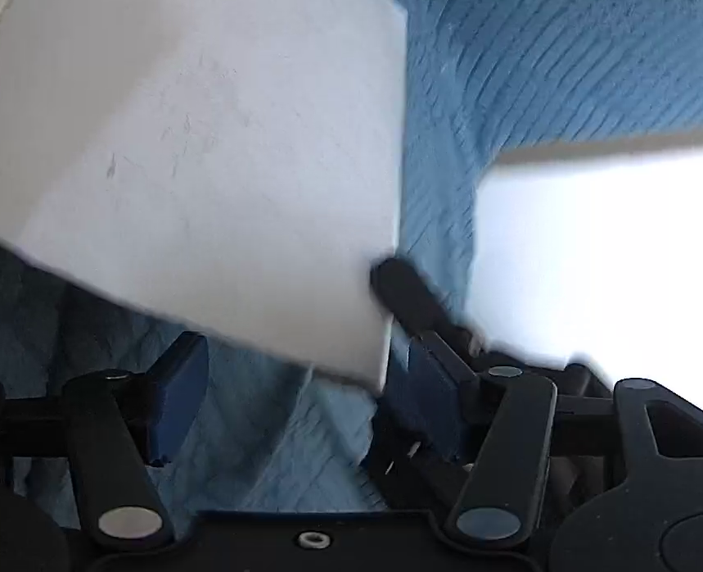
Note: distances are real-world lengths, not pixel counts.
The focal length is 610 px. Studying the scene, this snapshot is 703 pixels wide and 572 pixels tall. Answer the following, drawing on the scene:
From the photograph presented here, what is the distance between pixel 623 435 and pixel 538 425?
0.013 m

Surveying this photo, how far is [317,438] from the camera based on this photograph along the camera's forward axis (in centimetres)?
28.4

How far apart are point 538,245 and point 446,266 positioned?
0.543 ft

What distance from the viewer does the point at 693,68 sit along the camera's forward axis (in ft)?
1.223

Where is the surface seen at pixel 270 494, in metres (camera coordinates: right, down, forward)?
(-0.033, 0.090, 0.252)

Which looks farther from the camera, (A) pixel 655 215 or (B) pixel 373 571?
(A) pixel 655 215

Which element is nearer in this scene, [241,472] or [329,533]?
[329,533]

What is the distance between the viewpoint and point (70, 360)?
155 mm

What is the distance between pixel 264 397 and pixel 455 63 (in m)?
0.289

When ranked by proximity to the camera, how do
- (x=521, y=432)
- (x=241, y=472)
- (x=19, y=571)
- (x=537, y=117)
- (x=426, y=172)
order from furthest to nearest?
(x=537, y=117) > (x=426, y=172) > (x=241, y=472) > (x=521, y=432) > (x=19, y=571)

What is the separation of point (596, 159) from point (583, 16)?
0.716ft

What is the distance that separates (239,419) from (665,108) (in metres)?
0.398

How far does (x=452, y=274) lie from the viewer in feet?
1.493

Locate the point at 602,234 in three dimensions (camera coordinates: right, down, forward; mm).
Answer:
(234, -42, 537)

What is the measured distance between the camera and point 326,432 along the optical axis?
292 millimetres

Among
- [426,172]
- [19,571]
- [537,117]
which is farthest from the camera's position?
[537,117]

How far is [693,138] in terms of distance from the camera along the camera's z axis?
50.6cm

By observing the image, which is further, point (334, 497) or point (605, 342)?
point (605, 342)

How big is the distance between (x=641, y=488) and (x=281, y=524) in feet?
0.142

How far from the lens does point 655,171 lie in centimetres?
51.9

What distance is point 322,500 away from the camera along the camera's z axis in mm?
294

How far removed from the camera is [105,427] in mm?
82

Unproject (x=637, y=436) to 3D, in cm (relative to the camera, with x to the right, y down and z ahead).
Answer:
(4.1, 2.3, 8.0)
